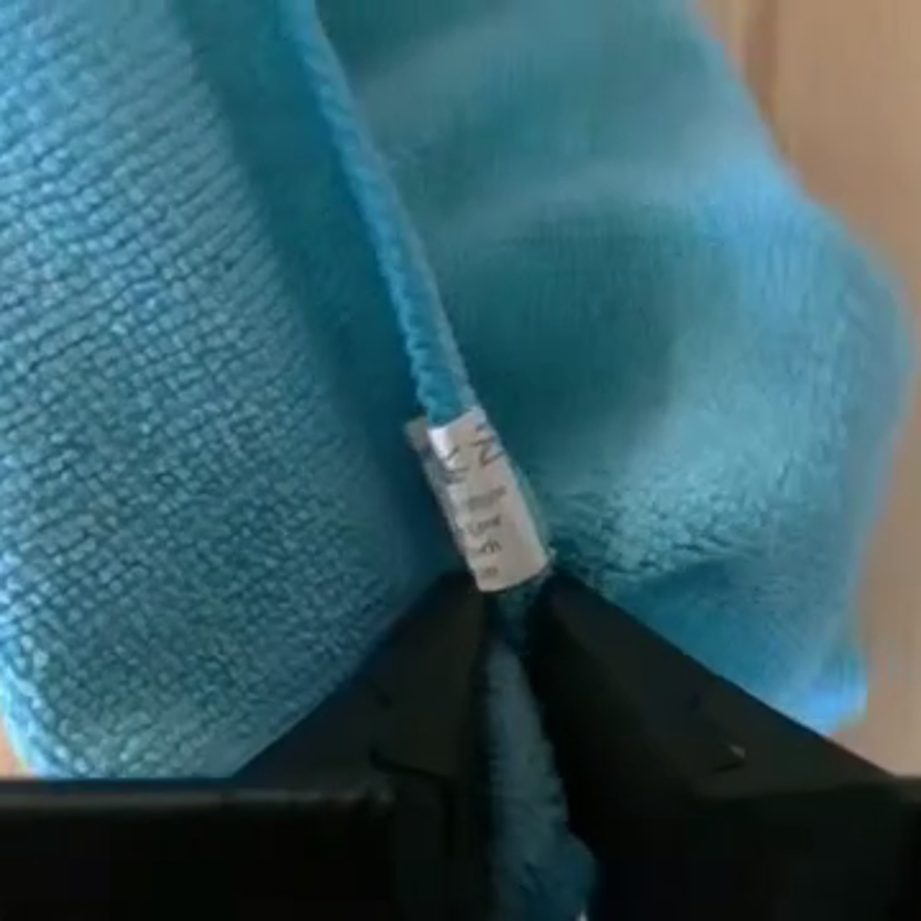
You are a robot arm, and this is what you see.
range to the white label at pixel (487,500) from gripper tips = 2.0 cm
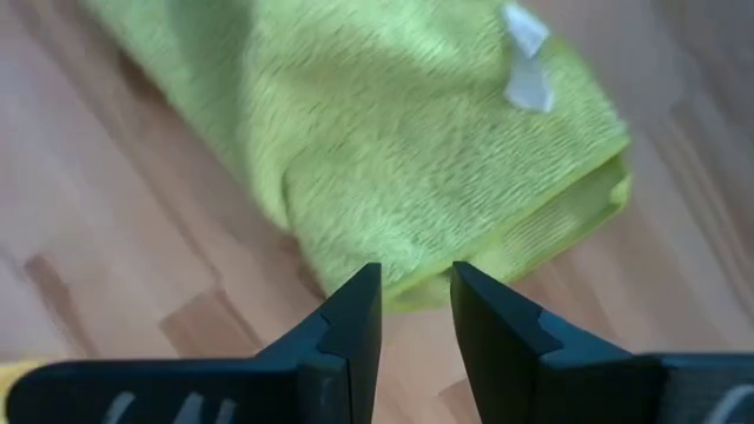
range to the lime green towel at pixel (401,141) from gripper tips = 7.9 cm
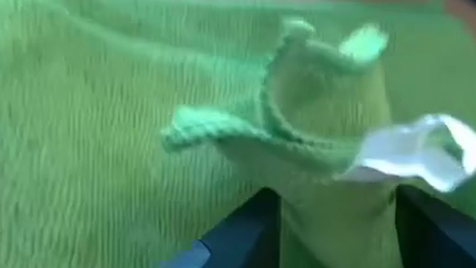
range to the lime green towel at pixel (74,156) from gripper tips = 7.8 cm
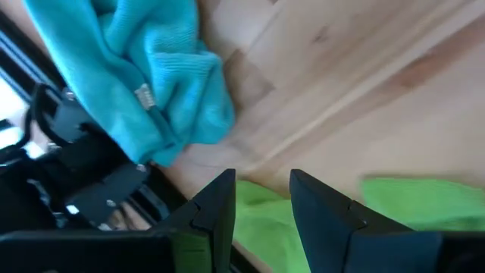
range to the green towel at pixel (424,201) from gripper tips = 14.5 cm
